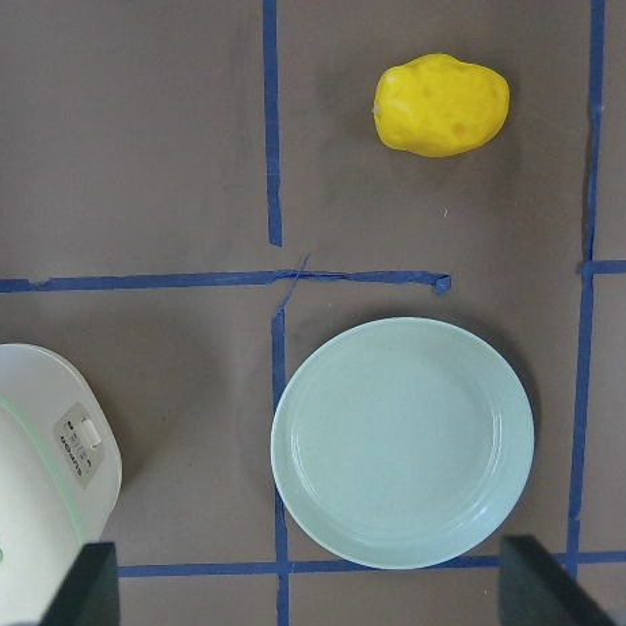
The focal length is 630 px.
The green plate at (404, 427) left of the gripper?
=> Nope
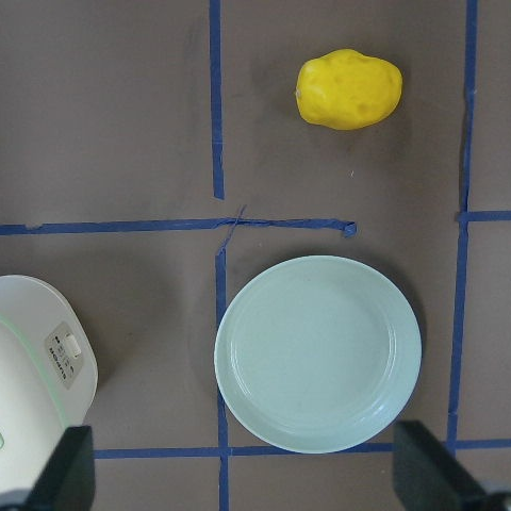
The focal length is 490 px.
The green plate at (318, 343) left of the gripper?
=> Nope
